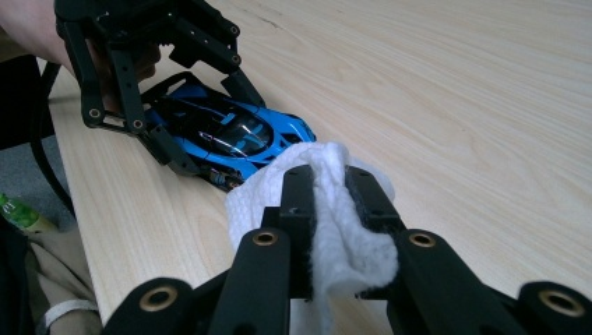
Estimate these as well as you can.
(1) Range to the surface at (208, 137)?
1: 11 centimeters
2: 21 centimeters
Solution: 2: 21 centimeters
(2) How far from the surface at (144, 219) is the crumpled white wipe at (328, 203)?
1: 15 centimeters
2: 10 centimeters
Solution: 1: 15 centimeters
(3) From where this photo was taken, how far away is the crumpled white wipe at (328, 203)?
1: 9 centimeters
2: 21 centimeters
3: 14 centimeters
Solution: 1: 9 centimeters
(4) Identify whichever of the surface at (316, 299) and the surface at (144, 219) lies farther from the camera.
1: the surface at (316, 299)
2: the surface at (144, 219)
Solution: 2: the surface at (144, 219)
(5) How far away from the viewer does the surface at (412, 179) sit?
1: 9 centimeters
2: 14 centimeters
3: 20 centimeters
Solution: 3: 20 centimeters
(6) Relative to the surface at (127, 267), how far back does the surface at (233, 127) sit?
1: 6 centimeters
2: 3 centimeters
Solution: 2: 3 centimeters
(7) Depth estimate for the surface at (549, 219), please.
1: 30 centimeters
2: 17 centimeters
Solution: 2: 17 centimeters
